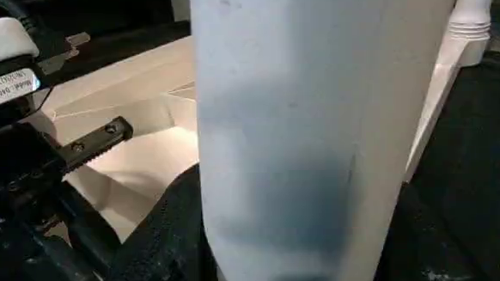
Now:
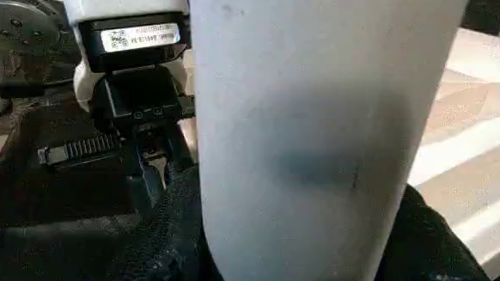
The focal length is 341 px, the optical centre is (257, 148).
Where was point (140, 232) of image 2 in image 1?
on the gripper
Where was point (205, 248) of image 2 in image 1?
on the gripper
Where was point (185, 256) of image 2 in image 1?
on the gripper
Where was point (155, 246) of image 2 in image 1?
on the gripper
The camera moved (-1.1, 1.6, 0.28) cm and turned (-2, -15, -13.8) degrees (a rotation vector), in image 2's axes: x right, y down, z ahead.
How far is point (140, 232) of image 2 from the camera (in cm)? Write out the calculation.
Match in image 1: it moves with the camera, so can't triangulate
Depth by eye: about 6.9 cm
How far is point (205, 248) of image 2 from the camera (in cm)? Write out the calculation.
Match in image 1: it moves with the camera, so can't triangulate
Depth by eye: about 7.1 cm
